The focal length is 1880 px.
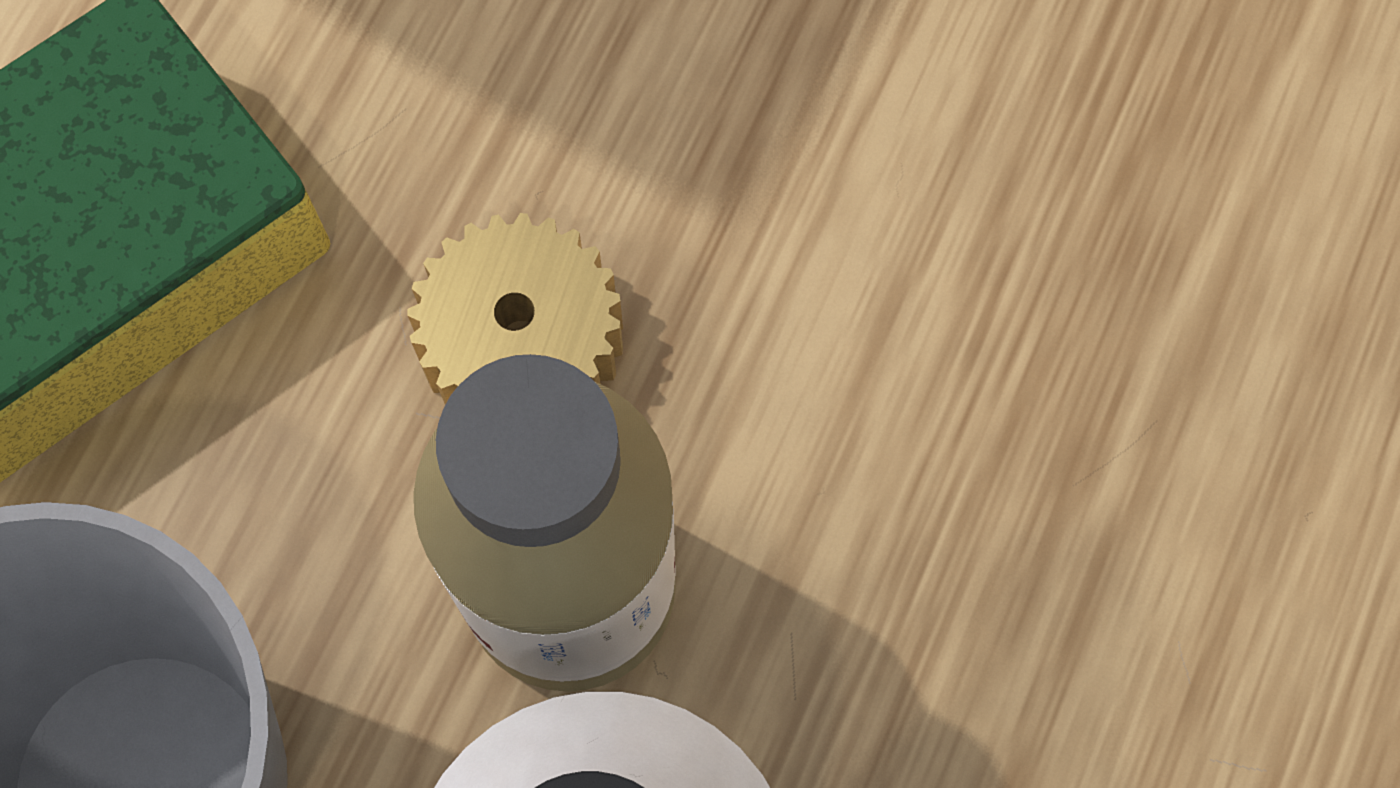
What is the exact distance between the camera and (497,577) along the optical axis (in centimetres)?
32.8

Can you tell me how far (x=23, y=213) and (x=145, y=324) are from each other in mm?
35

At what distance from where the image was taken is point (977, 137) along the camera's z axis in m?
0.455

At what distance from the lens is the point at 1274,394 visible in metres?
0.436

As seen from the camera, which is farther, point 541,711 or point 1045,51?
point 1045,51

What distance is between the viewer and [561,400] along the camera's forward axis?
311 mm

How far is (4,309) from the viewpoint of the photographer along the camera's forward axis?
40.1 centimetres

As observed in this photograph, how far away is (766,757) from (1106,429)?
10.9 cm

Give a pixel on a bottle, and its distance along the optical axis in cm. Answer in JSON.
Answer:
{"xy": [550, 522], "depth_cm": 30.5}

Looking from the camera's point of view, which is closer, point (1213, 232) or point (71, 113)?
point (71, 113)

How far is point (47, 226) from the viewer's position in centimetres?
40.7

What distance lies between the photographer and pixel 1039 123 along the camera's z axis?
456 millimetres

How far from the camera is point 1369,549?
1.394ft

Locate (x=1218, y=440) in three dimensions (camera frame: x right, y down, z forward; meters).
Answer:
(0.119, 0.011, 0.432)

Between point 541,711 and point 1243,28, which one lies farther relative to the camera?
point 1243,28

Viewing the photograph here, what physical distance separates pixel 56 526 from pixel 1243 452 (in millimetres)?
258

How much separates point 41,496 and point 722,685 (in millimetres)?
160

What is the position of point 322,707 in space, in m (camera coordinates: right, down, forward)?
(-0.083, 0.069, 0.413)
